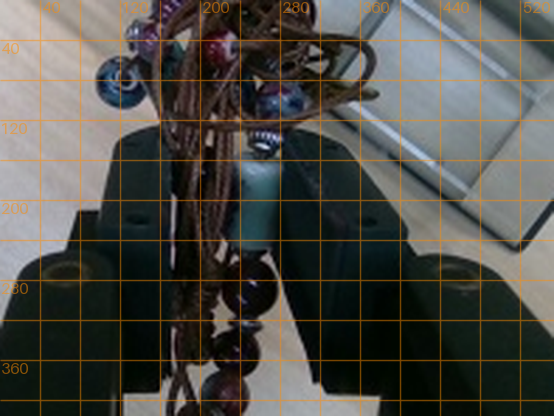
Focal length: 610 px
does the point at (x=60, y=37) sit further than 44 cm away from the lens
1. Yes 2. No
2. No

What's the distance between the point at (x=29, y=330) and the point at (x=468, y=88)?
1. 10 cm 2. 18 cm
2. 18 cm

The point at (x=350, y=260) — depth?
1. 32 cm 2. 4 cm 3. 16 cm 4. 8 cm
4. 8 cm

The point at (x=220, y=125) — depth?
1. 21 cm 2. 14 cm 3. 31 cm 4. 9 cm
4. 9 cm

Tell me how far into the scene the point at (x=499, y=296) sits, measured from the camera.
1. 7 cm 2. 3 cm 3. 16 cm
1. 7 cm

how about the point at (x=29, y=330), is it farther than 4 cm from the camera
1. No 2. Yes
2. Yes

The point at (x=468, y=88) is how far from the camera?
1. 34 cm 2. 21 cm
2. 21 cm

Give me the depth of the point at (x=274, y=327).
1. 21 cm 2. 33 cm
1. 21 cm

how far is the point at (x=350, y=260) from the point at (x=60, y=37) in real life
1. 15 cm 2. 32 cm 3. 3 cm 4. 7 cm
1. 15 cm

